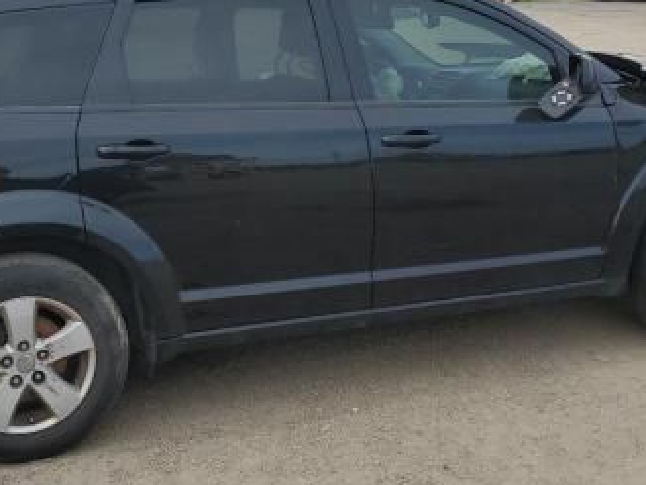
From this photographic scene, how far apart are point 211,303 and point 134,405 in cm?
65

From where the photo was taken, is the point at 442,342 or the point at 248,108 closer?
the point at 248,108

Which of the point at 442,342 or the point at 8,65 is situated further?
the point at 442,342

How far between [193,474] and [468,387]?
1.31 m

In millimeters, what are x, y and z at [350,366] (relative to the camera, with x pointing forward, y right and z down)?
(4456, 117, 547)

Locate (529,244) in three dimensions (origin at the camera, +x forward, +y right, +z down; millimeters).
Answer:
(4285, 868, 3)

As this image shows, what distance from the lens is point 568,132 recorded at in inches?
168

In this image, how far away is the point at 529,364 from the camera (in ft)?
14.8

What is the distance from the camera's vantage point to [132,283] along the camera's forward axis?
359 centimetres

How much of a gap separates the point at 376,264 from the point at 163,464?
114 cm

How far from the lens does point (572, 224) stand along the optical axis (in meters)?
4.36

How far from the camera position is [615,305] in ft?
17.2

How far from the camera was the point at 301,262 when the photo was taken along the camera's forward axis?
12.6 feet

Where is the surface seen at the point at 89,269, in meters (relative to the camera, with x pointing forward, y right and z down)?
(3.57, -0.86, 0.10)

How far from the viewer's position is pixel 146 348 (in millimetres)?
3745

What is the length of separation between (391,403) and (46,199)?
1.64m

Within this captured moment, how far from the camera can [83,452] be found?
12.0 ft

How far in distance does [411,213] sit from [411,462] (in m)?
0.97

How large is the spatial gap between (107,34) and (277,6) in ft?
2.31

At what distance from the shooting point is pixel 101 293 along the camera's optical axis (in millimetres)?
3510

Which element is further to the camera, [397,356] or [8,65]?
[397,356]
